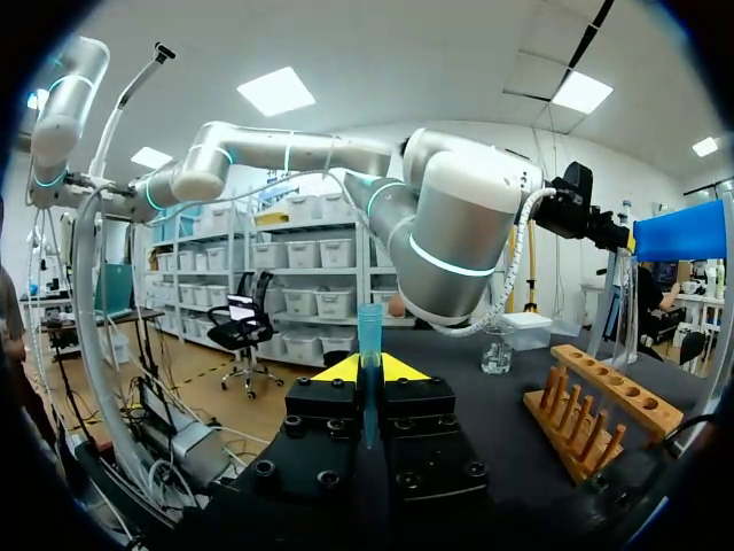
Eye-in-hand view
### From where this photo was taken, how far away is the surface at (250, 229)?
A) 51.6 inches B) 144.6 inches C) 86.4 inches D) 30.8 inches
C) 86.4 inches

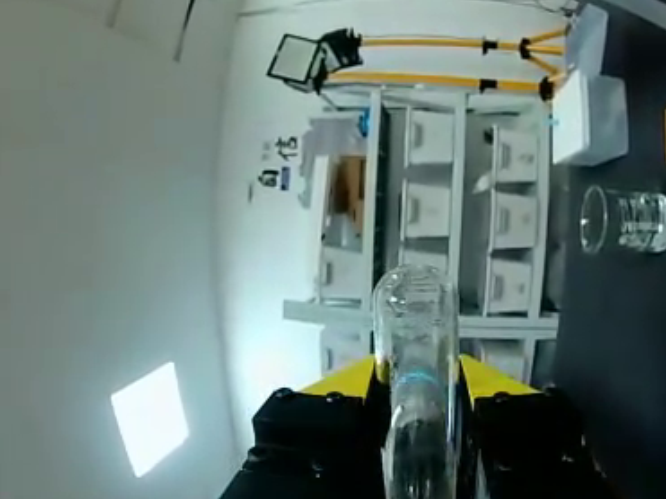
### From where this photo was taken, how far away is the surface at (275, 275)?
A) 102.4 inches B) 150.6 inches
A) 102.4 inches

